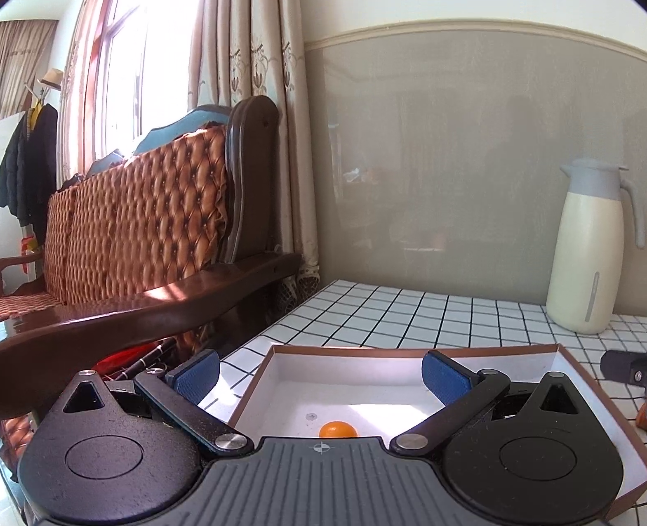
Input: I need to know: is the surface at (x=189, y=215) over 30 centimeters from the camera?
Output: yes
Input: The surface at (x=410, y=231) is how far from the camera?
Output: 59.7 centimeters
Input: Is the surface at (x=339, y=36) out past 30 centimeters from the camera?
Output: yes
Input: Let me know the depth of the surface at (x=326, y=111).
Output: 61.7 centimeters
